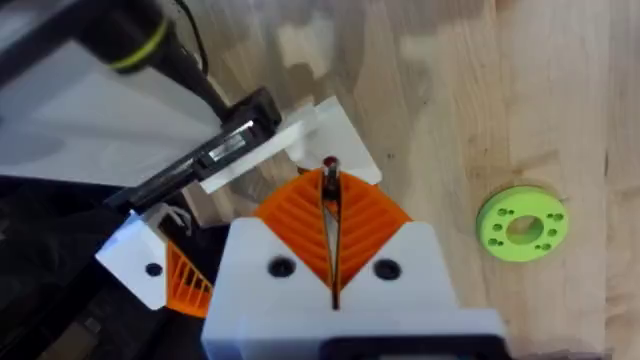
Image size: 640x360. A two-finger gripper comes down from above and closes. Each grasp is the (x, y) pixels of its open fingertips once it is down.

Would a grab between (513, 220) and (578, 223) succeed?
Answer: Yes

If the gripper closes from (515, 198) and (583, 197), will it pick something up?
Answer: No

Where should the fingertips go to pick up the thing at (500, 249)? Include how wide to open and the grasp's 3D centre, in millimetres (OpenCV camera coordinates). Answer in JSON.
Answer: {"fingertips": [[473, 245], [514, 222]], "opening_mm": 51, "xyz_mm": [193, 68, 416]}

